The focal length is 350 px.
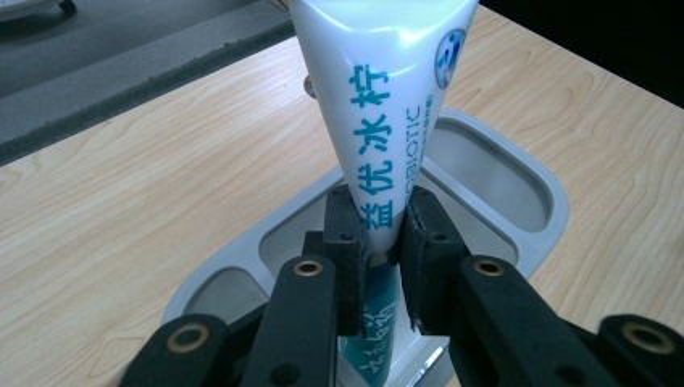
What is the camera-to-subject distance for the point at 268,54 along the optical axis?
1.201 ft

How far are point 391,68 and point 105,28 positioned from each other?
175.7 cm

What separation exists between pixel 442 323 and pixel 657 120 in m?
0.40

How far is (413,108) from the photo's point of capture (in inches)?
2.98

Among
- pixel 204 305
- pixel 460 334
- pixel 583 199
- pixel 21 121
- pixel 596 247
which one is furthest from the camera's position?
pixel 21 121

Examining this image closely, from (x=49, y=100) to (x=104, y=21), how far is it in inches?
18.77

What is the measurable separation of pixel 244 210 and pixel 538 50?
370 millimetres

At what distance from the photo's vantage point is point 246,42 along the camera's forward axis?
1403 mm

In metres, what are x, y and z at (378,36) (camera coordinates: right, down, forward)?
(0.007, -0.030, 0.067)

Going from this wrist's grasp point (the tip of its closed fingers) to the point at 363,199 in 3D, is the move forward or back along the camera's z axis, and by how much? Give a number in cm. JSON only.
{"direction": "back", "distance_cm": 2.5}

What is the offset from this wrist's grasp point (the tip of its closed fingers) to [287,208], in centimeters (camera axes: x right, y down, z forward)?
(-3.0, -0.1, 1.7)

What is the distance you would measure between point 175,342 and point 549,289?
24.9 centimetres

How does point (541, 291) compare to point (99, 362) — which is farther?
point (541, 291)

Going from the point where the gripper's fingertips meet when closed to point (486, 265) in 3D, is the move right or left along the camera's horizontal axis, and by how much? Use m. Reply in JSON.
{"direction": "right", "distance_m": 0.020}

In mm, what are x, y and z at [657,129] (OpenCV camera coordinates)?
(302, -60, 330)

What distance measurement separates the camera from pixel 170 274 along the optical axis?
0.23 metres

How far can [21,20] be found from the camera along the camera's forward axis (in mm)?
1392

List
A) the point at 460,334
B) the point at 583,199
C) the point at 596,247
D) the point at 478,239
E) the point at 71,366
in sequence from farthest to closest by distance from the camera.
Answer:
the point at 583,199 > the point at 596,247 > the point at 71,366 > the point at 478,239 > the point at 460,334

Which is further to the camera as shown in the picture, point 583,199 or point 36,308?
point 583,199

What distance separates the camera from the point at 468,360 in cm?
7.0

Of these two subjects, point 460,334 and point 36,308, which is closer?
point 460,334

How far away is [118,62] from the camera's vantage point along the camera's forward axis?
128.9cm

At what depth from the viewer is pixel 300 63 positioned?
1.180 feet

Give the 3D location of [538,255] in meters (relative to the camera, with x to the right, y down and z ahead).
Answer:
(0.071, 0.022, 0.124)

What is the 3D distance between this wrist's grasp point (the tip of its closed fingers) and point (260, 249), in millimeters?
42

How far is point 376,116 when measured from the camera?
0.246 ft

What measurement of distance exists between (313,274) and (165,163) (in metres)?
0.25
